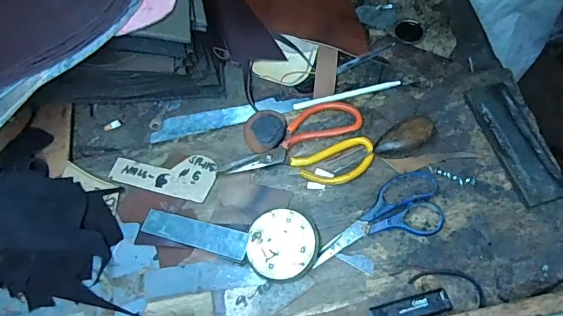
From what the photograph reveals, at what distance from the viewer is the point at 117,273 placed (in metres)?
0.481

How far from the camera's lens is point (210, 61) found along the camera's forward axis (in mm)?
562

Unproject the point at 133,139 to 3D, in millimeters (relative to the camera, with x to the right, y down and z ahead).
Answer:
(-193, -25, 567)

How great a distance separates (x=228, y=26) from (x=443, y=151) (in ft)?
1.099

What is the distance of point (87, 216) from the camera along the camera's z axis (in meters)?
0.494

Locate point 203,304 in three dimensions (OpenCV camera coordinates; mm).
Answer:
(-83, 157, 463)

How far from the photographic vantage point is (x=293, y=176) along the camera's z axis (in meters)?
0.503

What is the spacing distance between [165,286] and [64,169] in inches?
7.67

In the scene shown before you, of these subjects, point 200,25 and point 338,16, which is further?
point 338,16

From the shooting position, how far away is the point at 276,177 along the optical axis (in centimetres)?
50.6

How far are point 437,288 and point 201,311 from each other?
251 mm

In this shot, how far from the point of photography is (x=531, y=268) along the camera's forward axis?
42.6 cm

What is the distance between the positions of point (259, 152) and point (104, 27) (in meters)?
0.215

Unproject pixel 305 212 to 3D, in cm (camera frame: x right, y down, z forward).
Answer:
(2.7, 6.2, 48.3)

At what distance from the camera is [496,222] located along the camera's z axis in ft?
1.474

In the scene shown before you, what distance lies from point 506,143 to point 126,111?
1.574ft

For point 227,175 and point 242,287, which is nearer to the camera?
point 242,287

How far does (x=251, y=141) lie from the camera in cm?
51.4

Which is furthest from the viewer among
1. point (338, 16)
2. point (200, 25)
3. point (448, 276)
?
point (338, 16)

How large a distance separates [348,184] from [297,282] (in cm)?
12.4

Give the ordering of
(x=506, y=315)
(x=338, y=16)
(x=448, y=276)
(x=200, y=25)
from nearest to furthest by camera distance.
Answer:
(x=506, y=315), (x=448, y=276), (x=200, y=25), (x=338, y=16)

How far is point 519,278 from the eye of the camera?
424mm

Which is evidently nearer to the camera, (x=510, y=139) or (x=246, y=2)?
(x=510, y=139)
